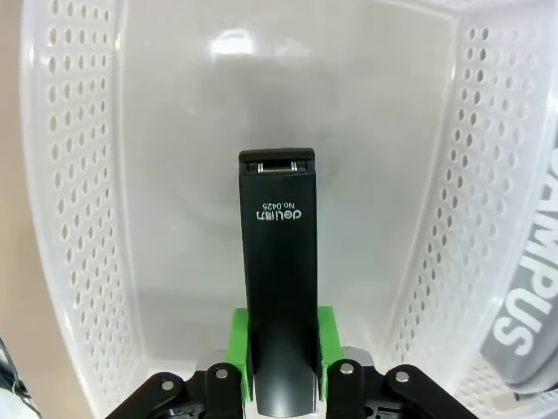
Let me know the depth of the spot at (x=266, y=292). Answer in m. About 0.124 m from the camera.
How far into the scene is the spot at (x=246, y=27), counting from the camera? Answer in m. Approximately 0.169 m.
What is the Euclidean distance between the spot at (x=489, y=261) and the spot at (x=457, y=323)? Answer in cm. Roughly 4.3 cm in a straight line.
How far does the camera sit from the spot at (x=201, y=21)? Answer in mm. Approximately 166 mm.
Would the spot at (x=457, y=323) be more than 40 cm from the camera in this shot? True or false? false
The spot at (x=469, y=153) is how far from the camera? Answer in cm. I'd say 17.6 cm.
